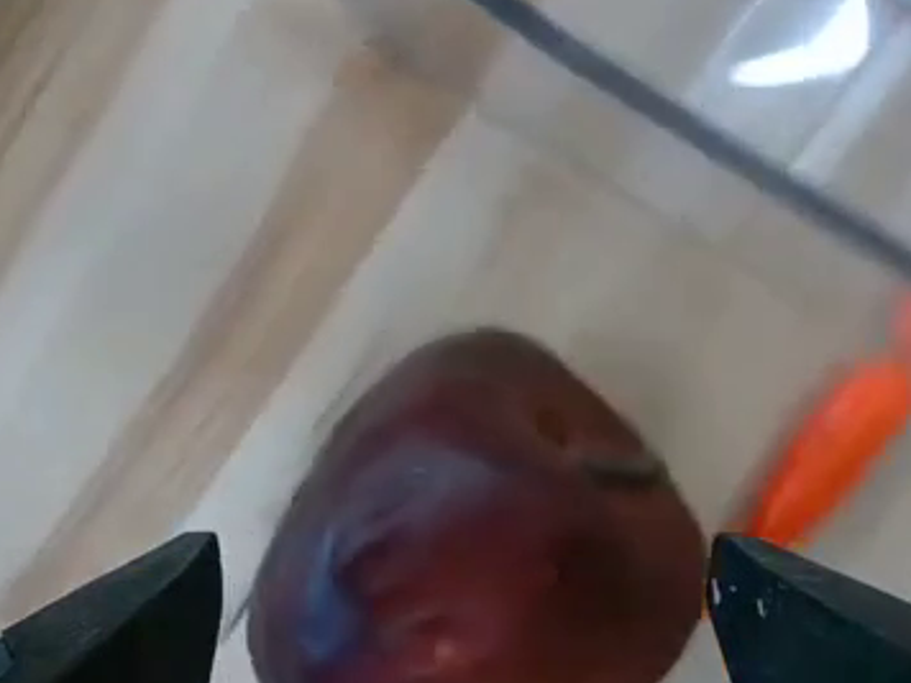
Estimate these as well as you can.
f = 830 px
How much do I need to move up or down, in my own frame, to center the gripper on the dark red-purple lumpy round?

up by 0.004 metres

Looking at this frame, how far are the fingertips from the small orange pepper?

approximately 0.084 metres

